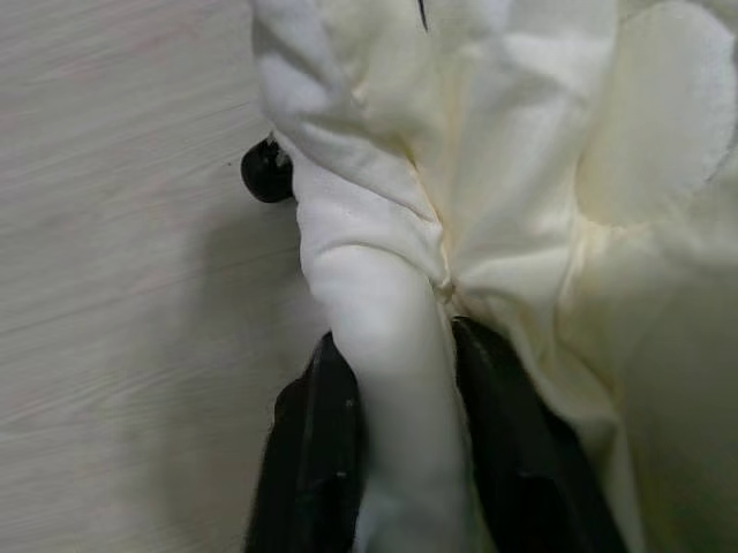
Input: Tell me how far into the scene the spot at (547,149) sits, measured from the camera. (in centimetres)
Output: 8.6
Input: Distance from camera: which is greater, the spot at (404,154) or the spot at (358,493)?
Output: spot at (404,154)
Input: What distance separates the spot at (144,383) from the camera? (in centimetres)
Output: 53.1
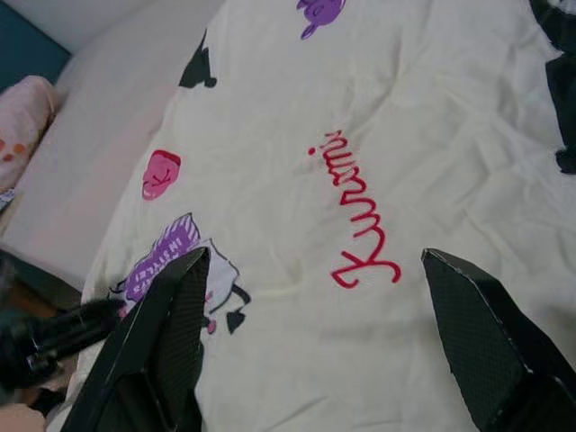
Input: Tell me how far into the scene the spot at (503,197) sits, measured from the camera. (in centimetres)
Output: 19.6
Input: Distance from camera: which is greater, the spot at (368,337) or the spot at (264,239)?
Output: spot at (264,239)
Input: What distance separates the spot at (473,341) from the camera? (in centimetres)
Output: 8.2
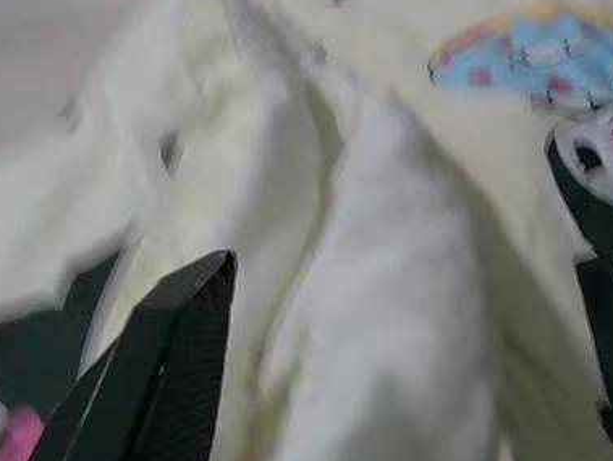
Input: Tell me how far into the scene the spot at (191,141) sits, measured from the camera. (in centimetres)
Output: 27.1
Input: Distance from camera: which is greater, the spot at (225,159) or the spot at (78,249)?
Output: spot at (78,249)
Input: What distance separates the spot at (560,123) from the camera? (in centimetres)
Output: 30.4
